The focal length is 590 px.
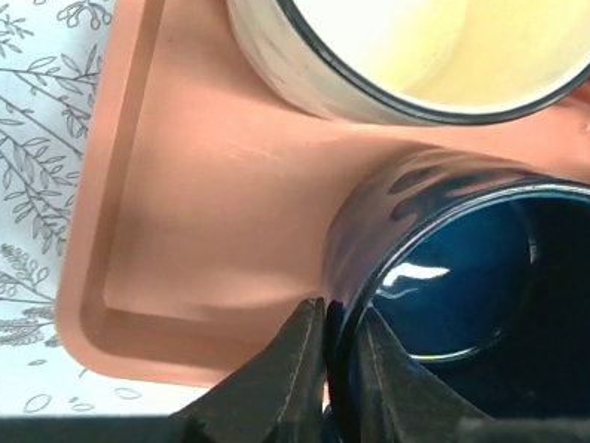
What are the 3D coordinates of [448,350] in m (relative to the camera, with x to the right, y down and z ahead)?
(0.053, 0.045, 0.198)

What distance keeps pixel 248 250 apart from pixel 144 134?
5.1cm

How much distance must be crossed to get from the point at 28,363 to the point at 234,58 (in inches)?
5.04

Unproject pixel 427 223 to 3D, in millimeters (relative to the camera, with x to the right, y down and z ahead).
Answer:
(27, 0, 116)

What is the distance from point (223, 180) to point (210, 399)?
119mm

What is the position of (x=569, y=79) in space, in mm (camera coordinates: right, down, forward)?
(58, -30, 120)

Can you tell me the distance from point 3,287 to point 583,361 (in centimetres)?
19.0

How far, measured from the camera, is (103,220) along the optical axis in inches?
7.05

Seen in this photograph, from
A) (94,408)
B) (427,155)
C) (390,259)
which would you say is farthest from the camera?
(94,408)

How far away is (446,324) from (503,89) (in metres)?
0.097

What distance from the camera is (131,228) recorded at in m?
0.195

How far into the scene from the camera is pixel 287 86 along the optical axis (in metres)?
0.161

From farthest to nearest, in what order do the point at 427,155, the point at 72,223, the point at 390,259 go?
1. the point at 427,155
2. the point at 72,223
3. the point at 390,259

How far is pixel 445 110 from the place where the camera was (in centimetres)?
11.6

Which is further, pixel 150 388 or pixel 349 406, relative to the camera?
pixel 150 388

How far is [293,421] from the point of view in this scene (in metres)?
0.076

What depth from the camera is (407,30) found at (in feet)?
0.649

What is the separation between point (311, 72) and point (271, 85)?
5.7cm

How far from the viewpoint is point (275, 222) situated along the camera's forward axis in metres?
0.203

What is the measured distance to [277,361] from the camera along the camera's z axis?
0.102 metres

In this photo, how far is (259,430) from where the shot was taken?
0.072 m

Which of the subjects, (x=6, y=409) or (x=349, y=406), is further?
(x=6, y=409)

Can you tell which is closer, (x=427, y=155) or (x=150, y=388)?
(x=427, y=155)
